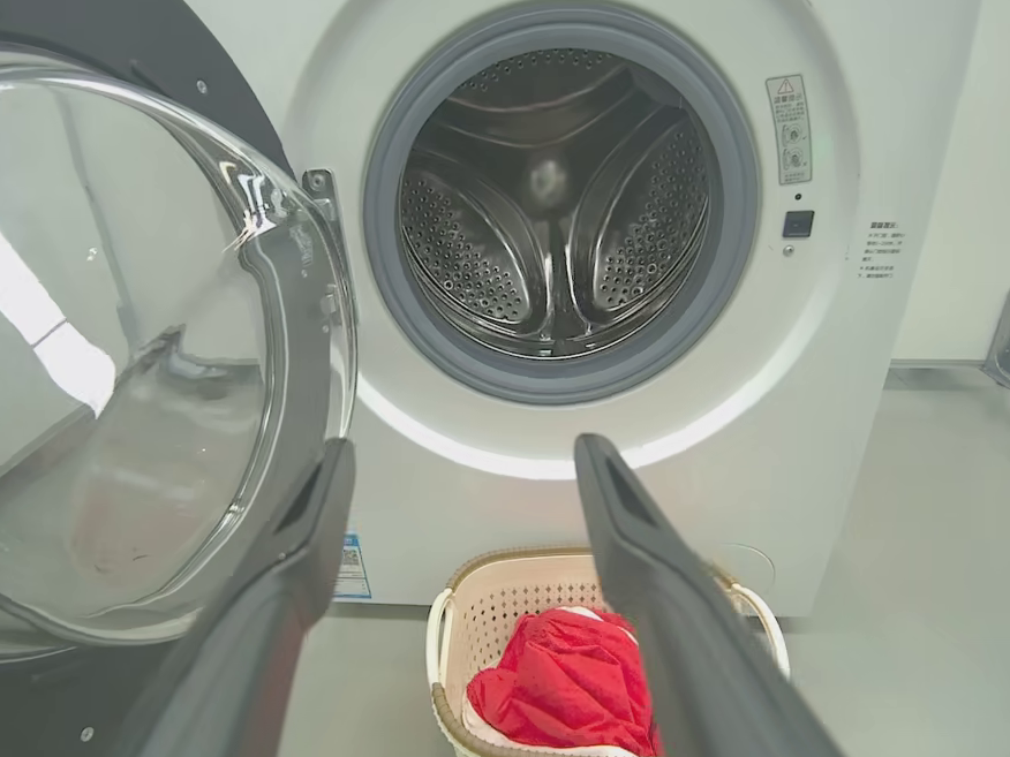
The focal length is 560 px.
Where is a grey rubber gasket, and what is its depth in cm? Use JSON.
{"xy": [539, 25], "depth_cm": 40.7}
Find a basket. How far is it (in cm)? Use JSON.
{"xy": [524, 581], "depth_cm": 60.4}
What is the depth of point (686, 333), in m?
0.481
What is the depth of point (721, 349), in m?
0.481
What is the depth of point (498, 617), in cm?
60.6
